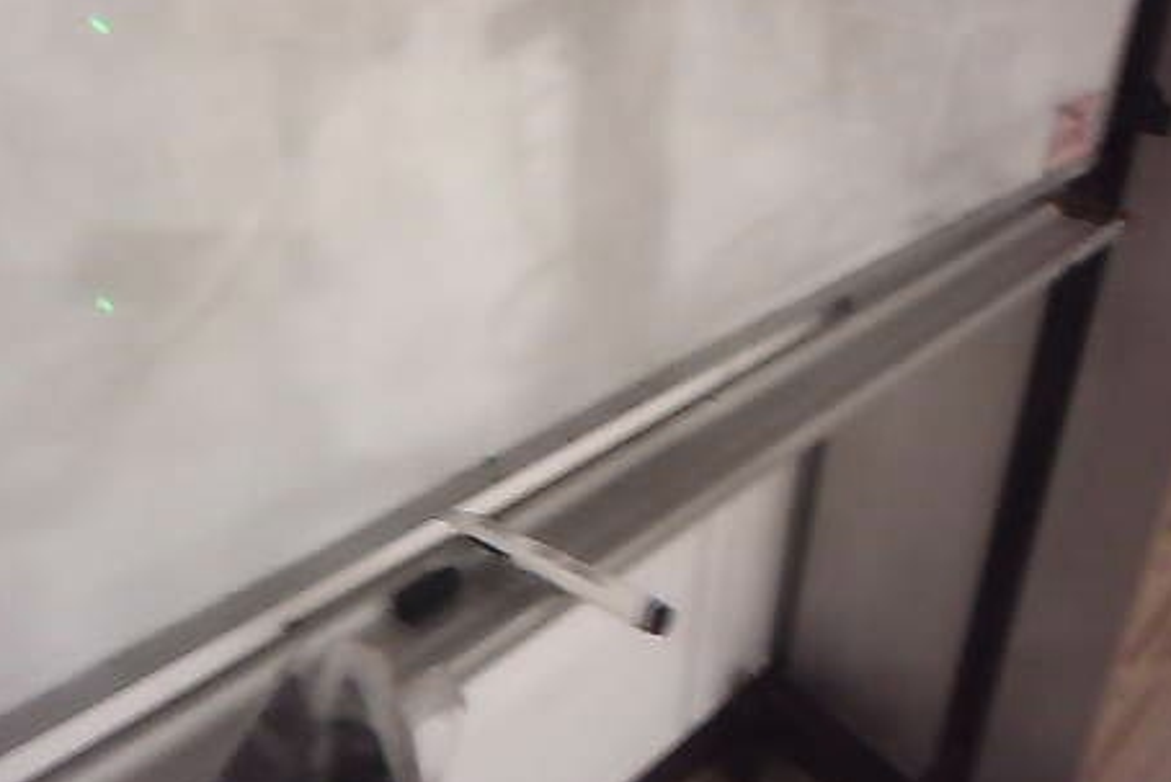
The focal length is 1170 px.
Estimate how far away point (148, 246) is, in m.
0.41
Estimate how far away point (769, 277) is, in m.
0.77
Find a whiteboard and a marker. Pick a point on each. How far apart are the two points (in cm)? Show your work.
Whiteboard: at (135, 138), depth ~ 39.2 cm
Marker: at (542, 561), depth ~ 55.4 cm
Gap across the image ~ 24.1 cm
Depth gap = 55.4 - 39.2 = 16.2 cm
Total distance = sqrt(gap across the image**2 + depth gap**2) = sqrt(24.1**2 + 16.2**2) = 29.0 cm
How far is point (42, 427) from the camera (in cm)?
40.6
